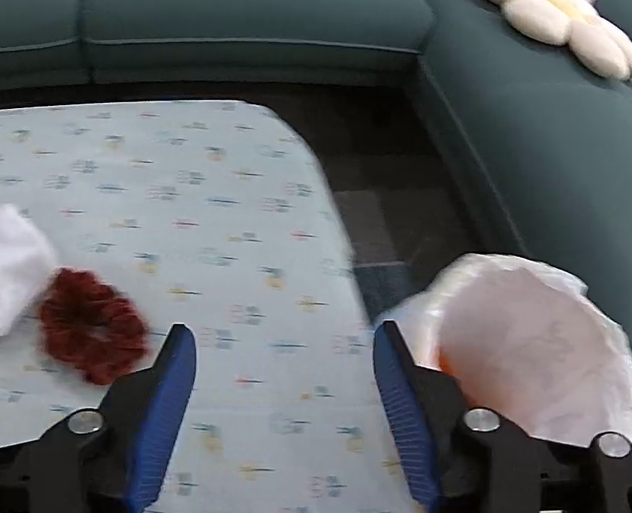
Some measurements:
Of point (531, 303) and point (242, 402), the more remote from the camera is point (531, 303).
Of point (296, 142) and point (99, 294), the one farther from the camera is point (296, 142).
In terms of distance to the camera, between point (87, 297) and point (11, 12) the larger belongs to point (11, 12).
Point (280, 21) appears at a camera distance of 0.762 metres.
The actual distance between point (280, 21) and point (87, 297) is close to 0.666 metres.
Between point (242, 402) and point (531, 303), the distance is 0.302 metres.
